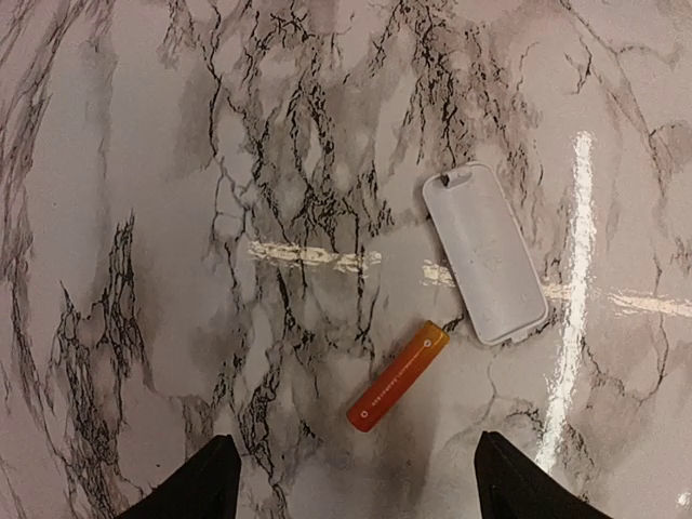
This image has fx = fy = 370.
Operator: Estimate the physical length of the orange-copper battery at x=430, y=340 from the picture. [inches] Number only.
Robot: 1.7
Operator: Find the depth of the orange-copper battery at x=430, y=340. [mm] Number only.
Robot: 116
